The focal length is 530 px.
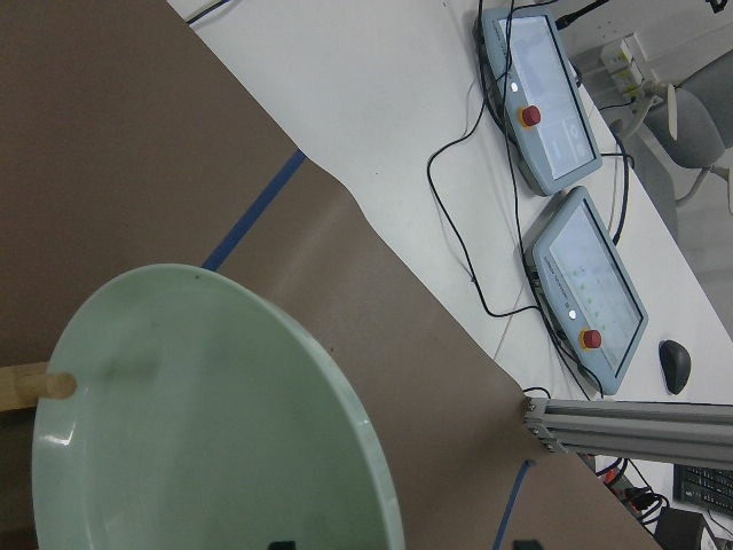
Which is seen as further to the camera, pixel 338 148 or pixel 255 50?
pixel 338 148

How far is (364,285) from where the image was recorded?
463mm

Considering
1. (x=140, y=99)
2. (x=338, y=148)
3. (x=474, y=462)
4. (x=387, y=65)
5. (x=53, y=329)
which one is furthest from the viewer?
(x=387, y=65)

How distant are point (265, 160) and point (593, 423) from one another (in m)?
0.388

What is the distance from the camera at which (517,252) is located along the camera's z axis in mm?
788

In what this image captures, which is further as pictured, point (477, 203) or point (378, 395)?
point (477, 203)

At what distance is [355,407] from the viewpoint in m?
0.178

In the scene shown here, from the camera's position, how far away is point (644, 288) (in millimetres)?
1039

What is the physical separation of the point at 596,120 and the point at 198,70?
0.837m

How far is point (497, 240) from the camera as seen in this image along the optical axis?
762mm

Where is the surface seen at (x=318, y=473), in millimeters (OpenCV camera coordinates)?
(-17, 71, 193)

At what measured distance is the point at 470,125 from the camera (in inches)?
29.90

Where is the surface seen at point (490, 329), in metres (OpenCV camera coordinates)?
(0.169, 0.070, 0.727)

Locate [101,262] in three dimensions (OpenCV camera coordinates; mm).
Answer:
(-166, -10, 333)

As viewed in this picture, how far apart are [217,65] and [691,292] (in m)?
1.168

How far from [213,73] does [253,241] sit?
5.07 inches

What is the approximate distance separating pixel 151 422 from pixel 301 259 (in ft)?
0.694

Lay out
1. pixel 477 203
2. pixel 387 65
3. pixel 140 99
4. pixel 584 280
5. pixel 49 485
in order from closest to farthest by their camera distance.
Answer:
pixel 49 485 → pixel 140 99 → pixel 387 65 → pixel 477 203 → pixel 584 280

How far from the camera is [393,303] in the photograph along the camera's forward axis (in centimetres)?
48.2

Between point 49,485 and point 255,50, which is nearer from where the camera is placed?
point 49,485

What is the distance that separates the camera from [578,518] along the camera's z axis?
0.619 meters

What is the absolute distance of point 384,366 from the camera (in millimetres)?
466

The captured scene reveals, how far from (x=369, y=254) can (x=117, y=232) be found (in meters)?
0.207
